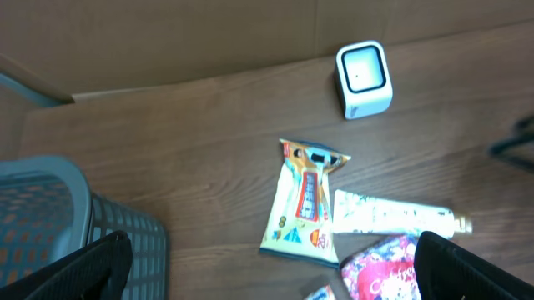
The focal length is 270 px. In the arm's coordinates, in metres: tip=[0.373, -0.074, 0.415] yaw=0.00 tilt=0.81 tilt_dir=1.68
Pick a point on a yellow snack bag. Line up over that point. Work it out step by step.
Yellow snack bag: pixel (297, 237)
Spot straight below the gripper: (291, 248)
Gap right in the image ≈ 0.011 m
Gap up in the image ≈ 0.019 m
Image right, in the arm's axes = (cos(yaw), sin(yaw)) = (cos(0.00), sin(0.00)) = (1.000, 0.000)
Image up, in the arm's axes = (-sin(yaw), cos(yaw)) = (0.000, 1.000)
Move = gap right * image right + gap up * image up = 0.011 * (1.000, 0.000) + 0.019 * (0.000, 1.000) = (0.011, 0.019) m
New position = tip + move = (0.373, -0.074) + (0.011, 0.019) = (0.384, -0.055) m
Distance to move = sqrt(0.011^2 + 0.019^2) = 0.022 m
Lined up to begin with (within 0.02 m)? 0.022 >= 0.02, so no
